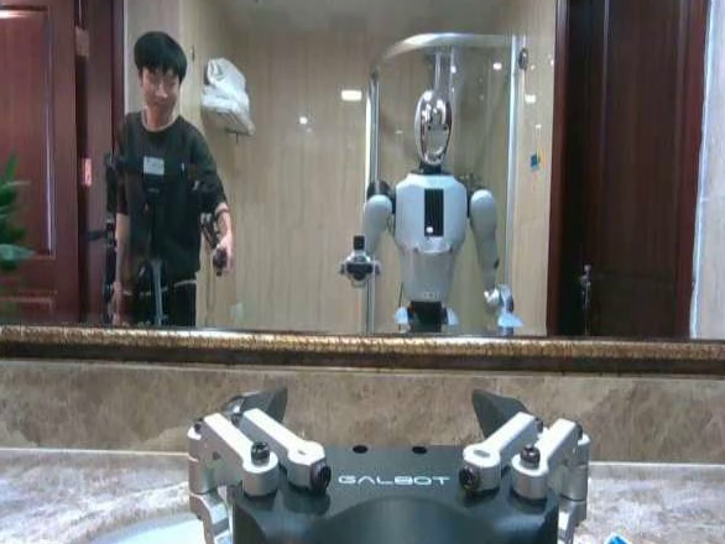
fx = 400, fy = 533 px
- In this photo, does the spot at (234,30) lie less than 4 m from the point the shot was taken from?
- yes
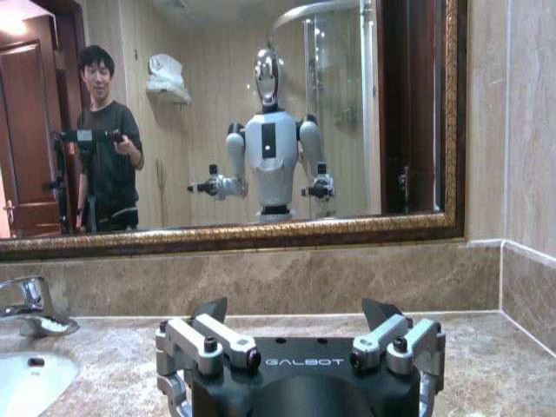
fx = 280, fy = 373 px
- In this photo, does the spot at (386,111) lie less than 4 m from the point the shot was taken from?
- yes
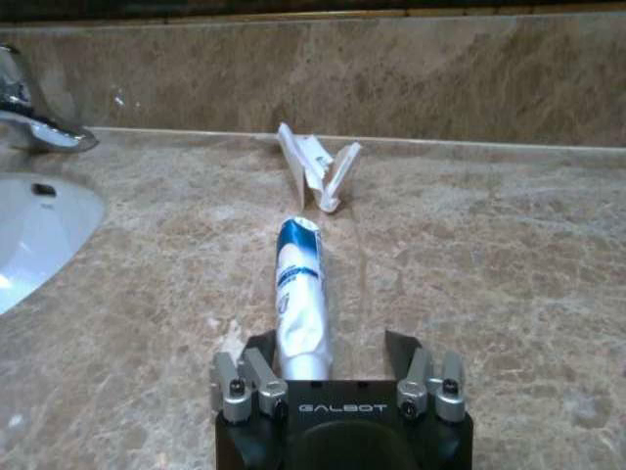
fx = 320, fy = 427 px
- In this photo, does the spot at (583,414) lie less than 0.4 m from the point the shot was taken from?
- yes
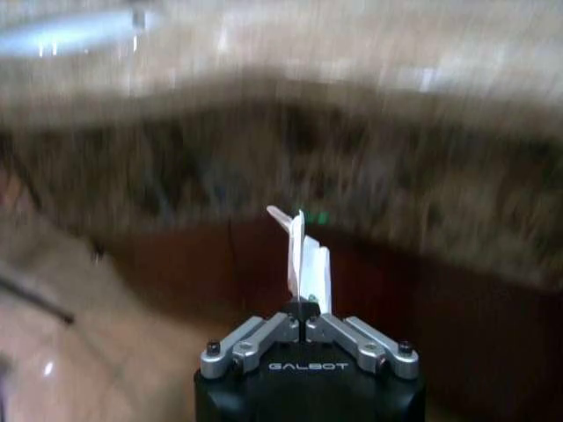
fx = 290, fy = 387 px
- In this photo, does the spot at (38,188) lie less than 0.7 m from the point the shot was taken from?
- yes
